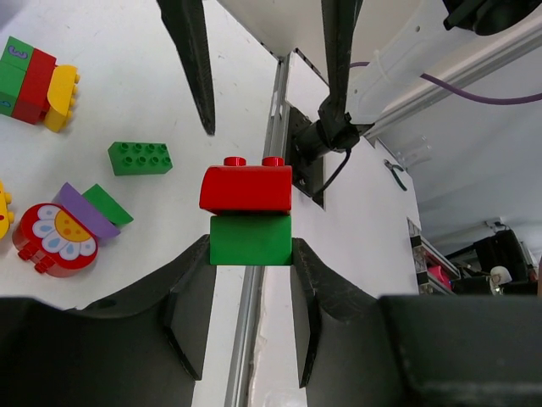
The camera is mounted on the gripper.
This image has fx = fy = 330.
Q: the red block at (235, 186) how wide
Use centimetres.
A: Approximately 1.6 cm.
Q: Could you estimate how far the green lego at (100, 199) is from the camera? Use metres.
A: Estimated at 0.305 m.
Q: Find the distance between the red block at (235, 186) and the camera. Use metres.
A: It's roughly 0.114 m from the lens.
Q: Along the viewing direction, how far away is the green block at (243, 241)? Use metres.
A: 0.128 m or so.
